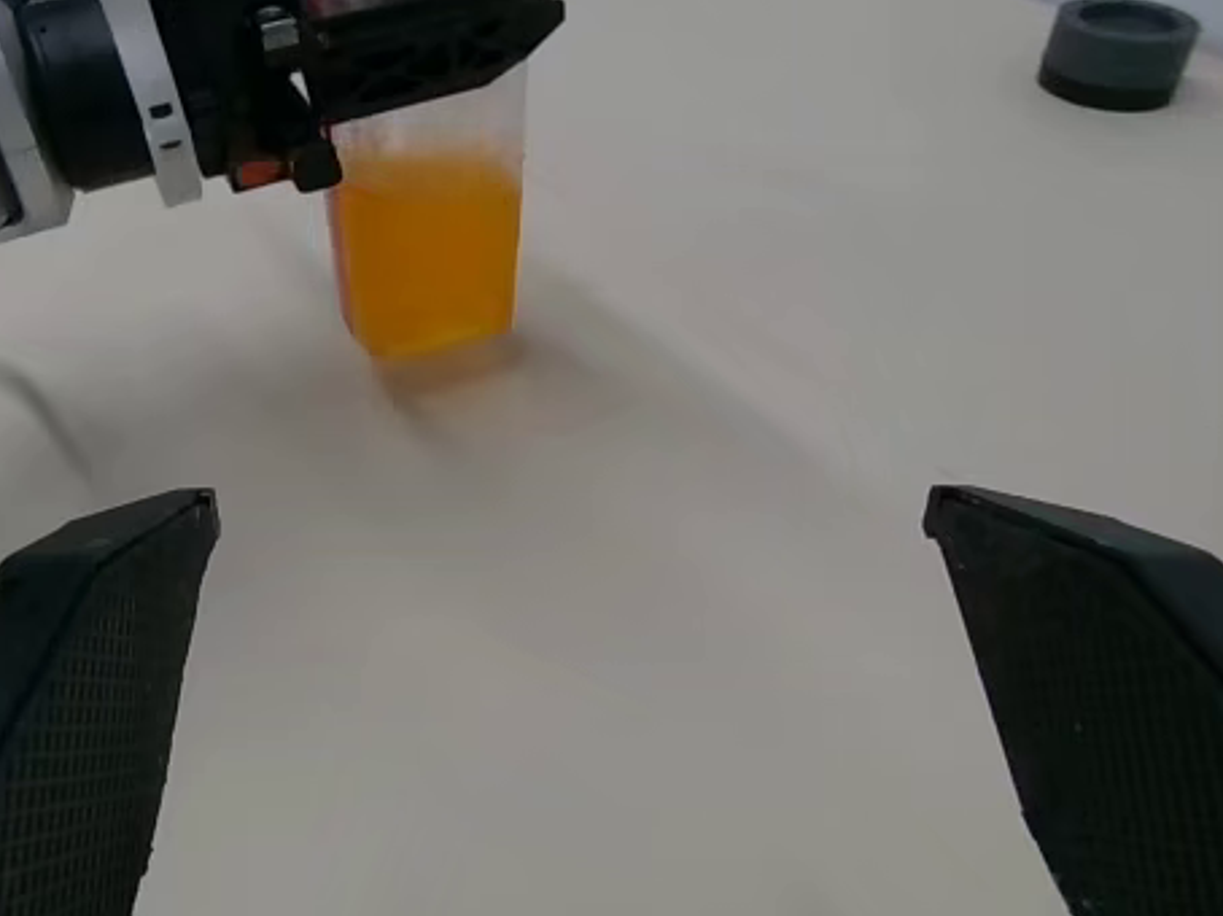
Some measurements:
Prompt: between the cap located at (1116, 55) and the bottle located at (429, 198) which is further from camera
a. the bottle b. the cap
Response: b

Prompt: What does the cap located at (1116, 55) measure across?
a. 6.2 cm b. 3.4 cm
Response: a

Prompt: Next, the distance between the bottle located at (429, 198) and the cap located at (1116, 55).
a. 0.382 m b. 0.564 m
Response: a

